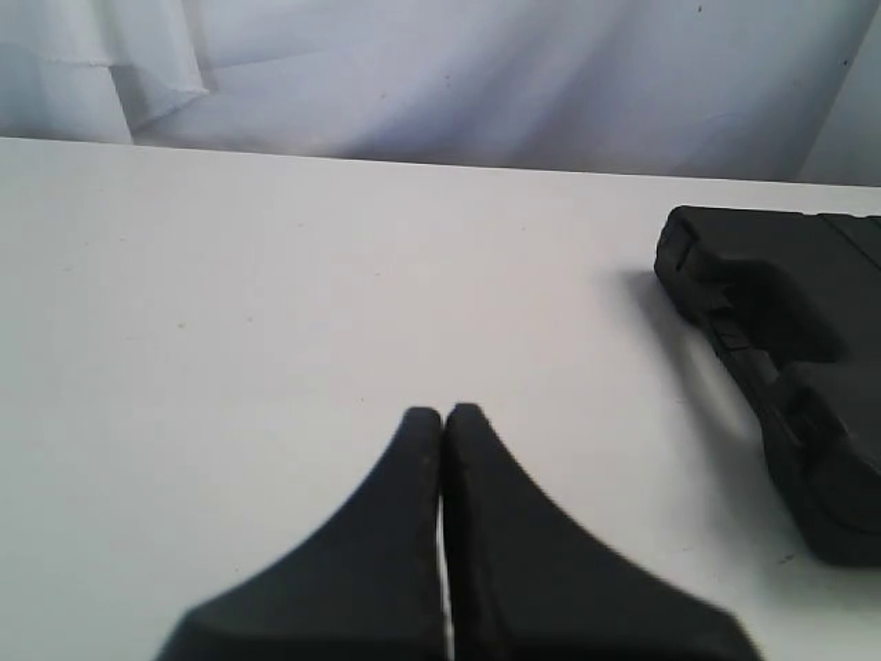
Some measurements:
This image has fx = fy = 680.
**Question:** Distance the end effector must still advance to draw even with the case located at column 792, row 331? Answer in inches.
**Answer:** 10.5 in

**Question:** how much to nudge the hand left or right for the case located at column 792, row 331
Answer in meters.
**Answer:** right 0.205 m

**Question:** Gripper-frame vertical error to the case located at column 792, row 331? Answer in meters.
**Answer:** down 0.085 m

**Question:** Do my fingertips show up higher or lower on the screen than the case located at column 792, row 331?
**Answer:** lower

